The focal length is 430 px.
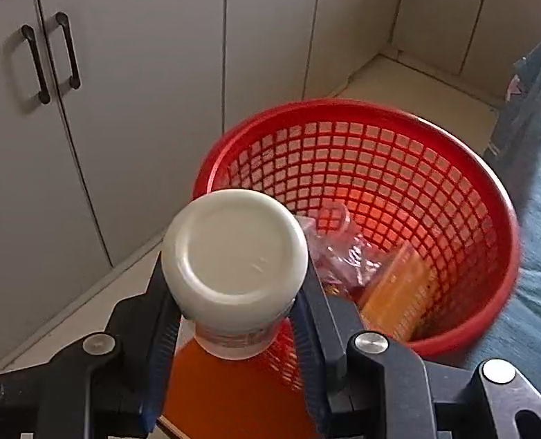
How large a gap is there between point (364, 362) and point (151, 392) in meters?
0.042

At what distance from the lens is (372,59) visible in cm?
179.5

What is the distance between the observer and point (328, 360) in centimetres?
8.2

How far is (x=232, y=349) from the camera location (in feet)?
0.396

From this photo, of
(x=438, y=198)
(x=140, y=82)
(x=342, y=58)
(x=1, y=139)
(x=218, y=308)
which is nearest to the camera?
(x=218, y=308)

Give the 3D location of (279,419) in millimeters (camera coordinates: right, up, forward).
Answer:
(10, -170, 332)

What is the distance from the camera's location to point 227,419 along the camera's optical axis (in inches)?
12.95

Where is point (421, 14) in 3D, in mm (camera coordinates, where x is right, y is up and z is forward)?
(679, 859, 1611)

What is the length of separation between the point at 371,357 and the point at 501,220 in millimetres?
225

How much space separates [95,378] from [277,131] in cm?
25.9

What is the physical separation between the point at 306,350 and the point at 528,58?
32.44 inches

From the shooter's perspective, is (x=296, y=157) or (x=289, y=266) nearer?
(x=289, y=266)

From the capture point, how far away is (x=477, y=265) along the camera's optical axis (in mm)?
267

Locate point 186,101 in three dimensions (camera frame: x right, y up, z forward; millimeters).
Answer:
(-176, 246, 857)

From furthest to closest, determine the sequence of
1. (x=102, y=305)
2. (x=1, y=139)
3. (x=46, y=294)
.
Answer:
1. (x=102, y=305)
2. (x=46, y=294)
3. (x=1, y=139)

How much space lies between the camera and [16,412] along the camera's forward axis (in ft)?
0.215

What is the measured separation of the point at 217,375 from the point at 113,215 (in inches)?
23.77

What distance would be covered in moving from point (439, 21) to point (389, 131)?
63.11 inches

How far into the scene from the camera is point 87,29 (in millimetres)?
552

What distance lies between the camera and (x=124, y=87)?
2.253 feet

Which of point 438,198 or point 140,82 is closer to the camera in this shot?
point 438,198

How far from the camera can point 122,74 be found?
26.20 inches
